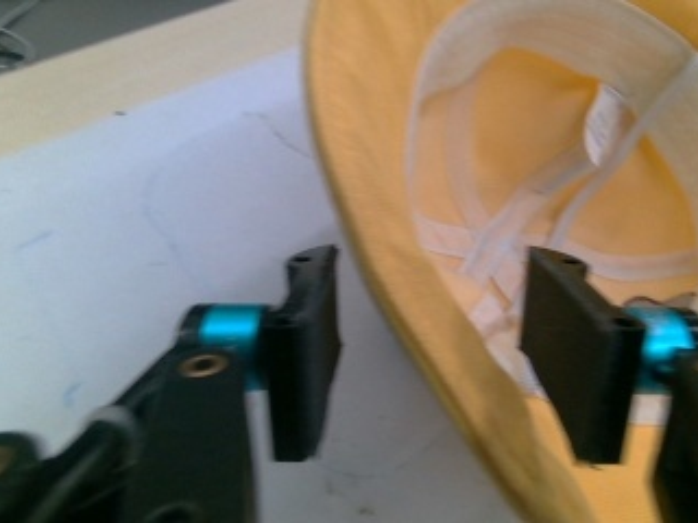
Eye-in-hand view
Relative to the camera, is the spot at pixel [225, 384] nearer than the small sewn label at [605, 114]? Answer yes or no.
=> yes
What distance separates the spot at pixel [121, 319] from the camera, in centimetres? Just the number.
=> 19.6
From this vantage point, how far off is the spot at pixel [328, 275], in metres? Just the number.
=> 0.094
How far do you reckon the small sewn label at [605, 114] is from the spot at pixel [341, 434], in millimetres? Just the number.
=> 175
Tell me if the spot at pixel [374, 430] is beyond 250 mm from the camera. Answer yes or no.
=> no
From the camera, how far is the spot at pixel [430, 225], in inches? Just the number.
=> 8.8
